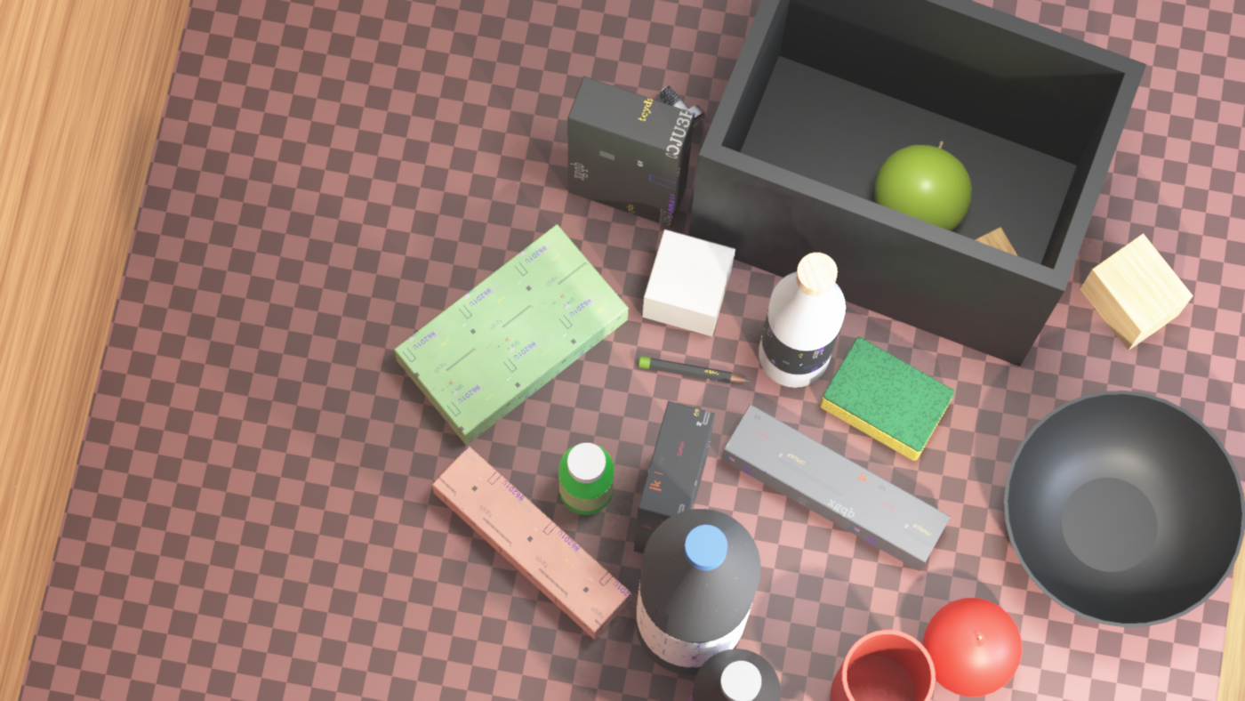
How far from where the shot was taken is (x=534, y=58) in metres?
2.380

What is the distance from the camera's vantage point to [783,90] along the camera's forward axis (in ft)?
7.783

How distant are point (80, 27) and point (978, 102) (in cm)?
75.7

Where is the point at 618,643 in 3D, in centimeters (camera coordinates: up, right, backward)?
(-24.0, -0.3, -224.3)

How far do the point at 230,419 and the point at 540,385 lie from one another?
0.260 metres

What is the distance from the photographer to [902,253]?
216.1cm

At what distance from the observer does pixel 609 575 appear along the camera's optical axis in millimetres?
2223

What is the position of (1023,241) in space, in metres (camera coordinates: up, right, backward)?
(0.093, 0.342, -2.339)

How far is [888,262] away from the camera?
219.2cm

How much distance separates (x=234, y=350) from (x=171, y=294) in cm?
7.4

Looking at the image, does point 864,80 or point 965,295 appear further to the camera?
point 864,80

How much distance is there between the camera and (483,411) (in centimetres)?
225.5

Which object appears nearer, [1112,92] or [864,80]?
[1112,92]

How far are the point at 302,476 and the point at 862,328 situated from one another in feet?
1.594

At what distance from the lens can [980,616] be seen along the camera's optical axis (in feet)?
7.165

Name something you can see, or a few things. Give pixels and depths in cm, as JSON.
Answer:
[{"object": "box", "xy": [628, 150], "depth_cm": 219.5}, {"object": "sponge", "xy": [887, 398], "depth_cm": 226.4}]

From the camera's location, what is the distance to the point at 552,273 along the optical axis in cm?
228.8
